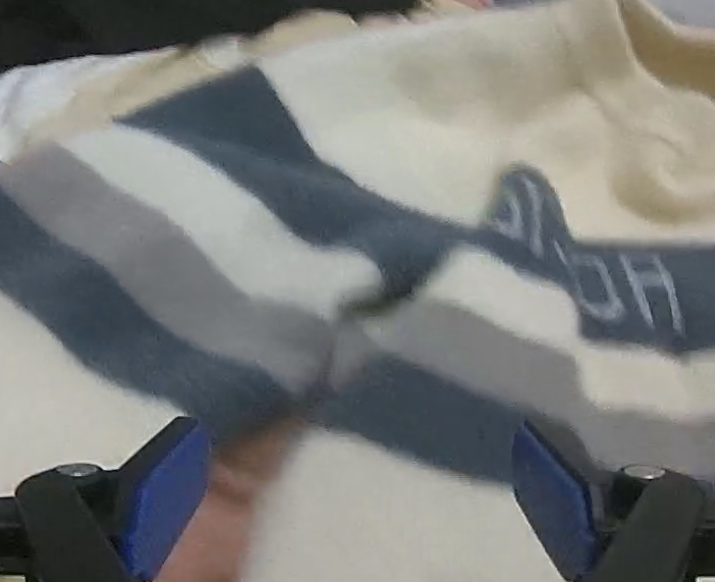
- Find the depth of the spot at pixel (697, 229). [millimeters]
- About 390 millimeters from the camera.
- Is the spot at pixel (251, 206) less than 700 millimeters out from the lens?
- yes
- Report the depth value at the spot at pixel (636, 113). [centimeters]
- Somewhere near 44.6 centimeters.
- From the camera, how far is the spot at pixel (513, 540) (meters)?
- 0.229 meters from the camera.
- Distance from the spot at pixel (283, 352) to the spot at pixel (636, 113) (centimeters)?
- Somewhere around 30.9 centimeters.
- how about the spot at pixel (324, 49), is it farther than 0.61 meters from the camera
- no
